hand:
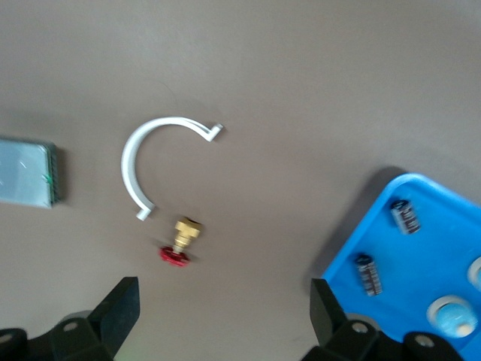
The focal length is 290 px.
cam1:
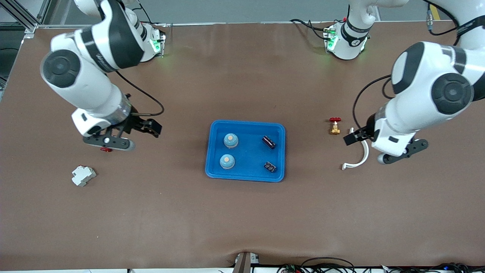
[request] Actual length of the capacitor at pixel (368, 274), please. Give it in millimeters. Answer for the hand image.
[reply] 71 mm
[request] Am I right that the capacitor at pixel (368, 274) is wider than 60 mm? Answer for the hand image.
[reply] no
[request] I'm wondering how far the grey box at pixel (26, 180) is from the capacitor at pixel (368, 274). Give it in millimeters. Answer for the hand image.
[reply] 555 mm
